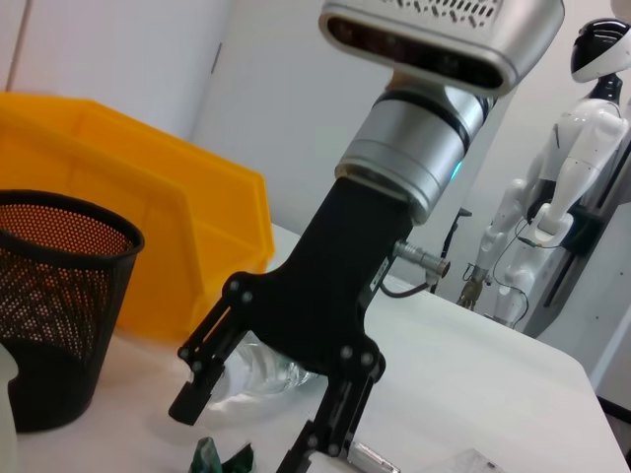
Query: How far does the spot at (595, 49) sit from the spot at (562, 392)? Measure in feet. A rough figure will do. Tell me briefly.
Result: 5 feet or so.
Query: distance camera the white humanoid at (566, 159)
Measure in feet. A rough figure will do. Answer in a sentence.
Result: The white humanoid at (566, 159) sits about 6 feet away.
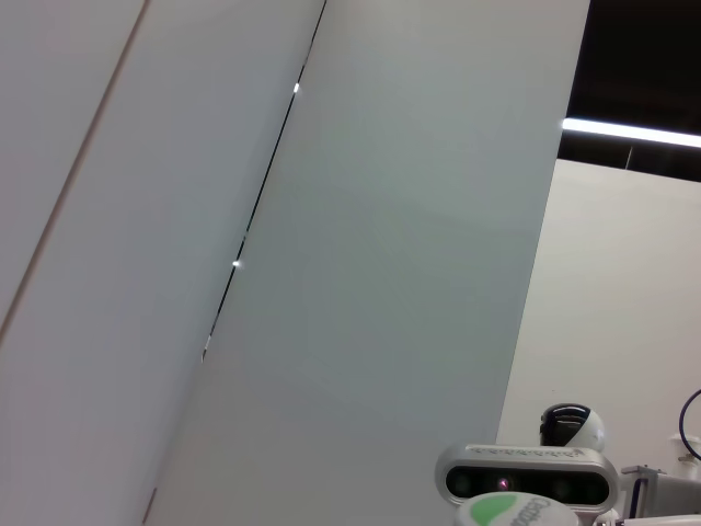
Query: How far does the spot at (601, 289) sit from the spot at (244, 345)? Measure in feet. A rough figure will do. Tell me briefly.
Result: 8 feet or so.
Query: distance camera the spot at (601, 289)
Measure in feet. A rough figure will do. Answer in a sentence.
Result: The spot at (601, 289) sits about 9 feet away.
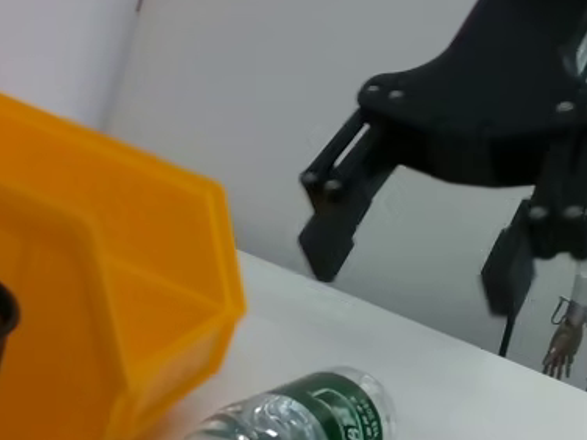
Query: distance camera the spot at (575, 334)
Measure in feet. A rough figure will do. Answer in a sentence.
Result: The spot at (575, 334) sits about 8 feet away.
